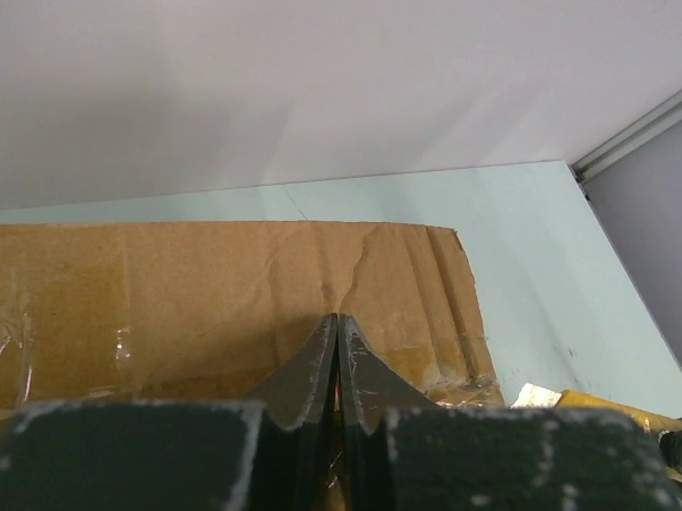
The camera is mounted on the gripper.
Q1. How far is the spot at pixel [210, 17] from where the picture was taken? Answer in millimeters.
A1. About 225 mm.

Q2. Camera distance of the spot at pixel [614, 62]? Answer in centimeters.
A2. Its depth is about 43.0 cm.

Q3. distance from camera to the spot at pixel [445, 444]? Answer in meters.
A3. The camera is 0.033 m from the spot at pixel [445, 444].

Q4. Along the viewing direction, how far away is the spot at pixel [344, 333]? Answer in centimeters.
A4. 12.4 cm, roughly.

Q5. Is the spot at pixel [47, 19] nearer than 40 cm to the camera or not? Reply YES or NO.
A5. YES

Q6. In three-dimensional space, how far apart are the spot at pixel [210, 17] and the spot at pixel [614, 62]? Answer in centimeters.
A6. Around 39.3 cm.

